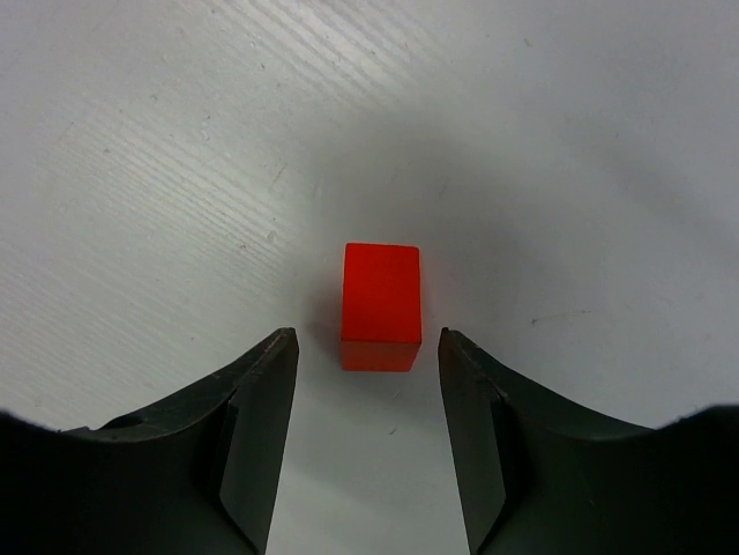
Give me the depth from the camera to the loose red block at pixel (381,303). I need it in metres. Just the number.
0.139

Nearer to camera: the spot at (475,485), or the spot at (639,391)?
spot at (475,485)

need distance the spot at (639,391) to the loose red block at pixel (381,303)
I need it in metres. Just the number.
0.108

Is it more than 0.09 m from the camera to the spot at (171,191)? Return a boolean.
True

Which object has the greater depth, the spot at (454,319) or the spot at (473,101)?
spot at (454,319)

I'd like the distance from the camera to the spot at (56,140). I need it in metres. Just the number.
0.144

